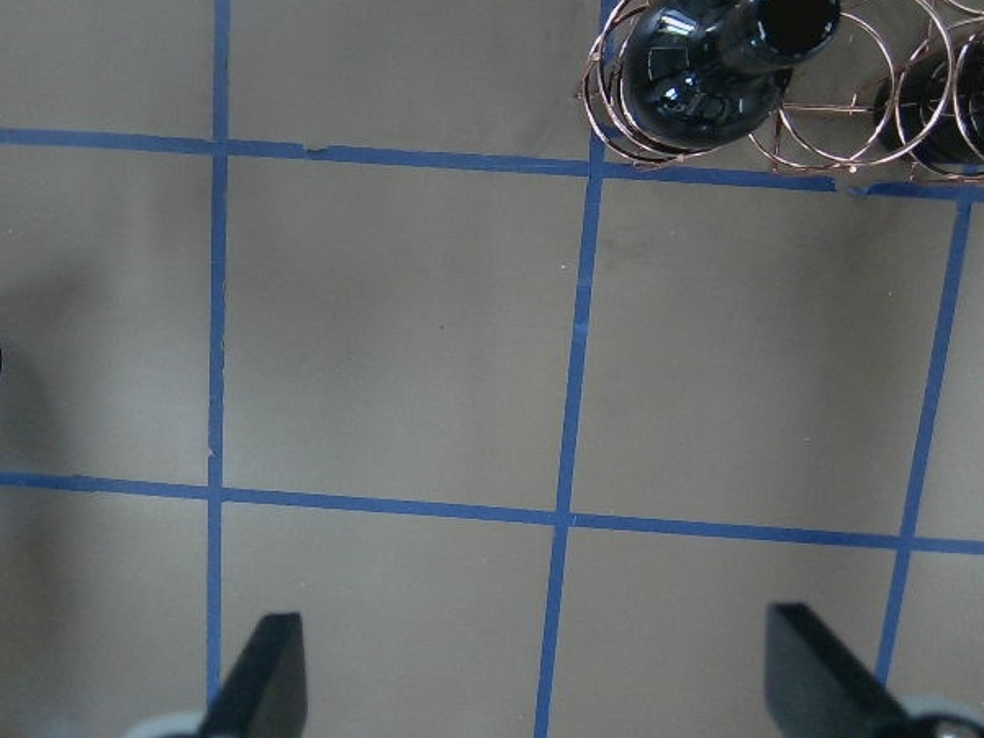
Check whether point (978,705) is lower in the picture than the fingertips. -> yes
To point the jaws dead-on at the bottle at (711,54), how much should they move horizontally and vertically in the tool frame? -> right: 8 cm, up: 15 cm
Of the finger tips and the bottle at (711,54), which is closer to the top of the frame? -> the bottle at (711,54)
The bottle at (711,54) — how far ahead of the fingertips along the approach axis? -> roughly 13 cm
